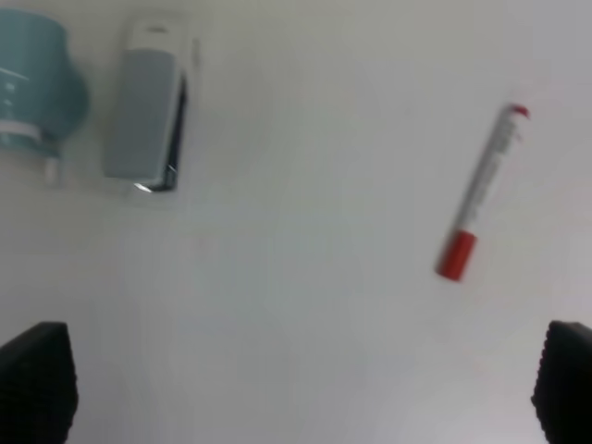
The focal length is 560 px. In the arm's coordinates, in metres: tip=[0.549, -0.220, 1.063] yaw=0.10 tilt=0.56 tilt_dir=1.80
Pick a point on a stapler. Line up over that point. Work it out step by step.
Stapler: at (149, 115)
Going straight down, the gripper lands at: (318, 326)
Gap right in the image ≈ -0.108 m
Gap up in the image ≈ 0.136 m
Image right, in the arm's axes = (cos(yaw), sin(yaw)) = (cos(0.10), sin(0.10)) = (0.995, 0.100)
Image up, in the arm's axes = (-sin(yaw), cos(yaw)) = (-0.100, 0.995)
Move = gap right × image right + gap up × image up = -0.108 × (0.995, 0.100) + 0.136 × (-0.100, 0.995) = (-0.121, 0.125) m
Target = tip + move = (0.549, -0.220) + (-0.121, 0.125) = (0.428, -0.095) m
Length of the move = √((-0.121)² + 0.125²) = 0.174 m
Lined up to begin with (within 0.02 m)? 0.174 ≥ 0.02, so no
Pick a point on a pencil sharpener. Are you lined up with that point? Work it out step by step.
Pencil sharpener: at (32, 92)
Going straight down, the gripper lands at: (318, 326)
Gap right in the image ≈ -0.180 m
Gap up in the image ≈ 0.149 m
Image right, in the arm's axes = (cos(yaw), sin(yaw)) = (cos(0.10), sin(0.10)) = (0.995, 0.100)
Image up, in the arm's axes = (-sin(yaw), cos(yaw)) = (-0.100, 0.995)
Move = gap right × image right + gap up × image up = -0.180 × (0.995, 0.100) + 0.149 × (-0.100, 0.995) = (-0.194, 0.130) m
Target = tip + move = (0.549, -0.220) + (-0.194, 0.130) = (0.355, -0.090) m
Length of the move = √((-0.194)² + 0.130²) = 0.234 m
Lined up (within 0.02 m)? 0.234 ≥ 0.02, so no
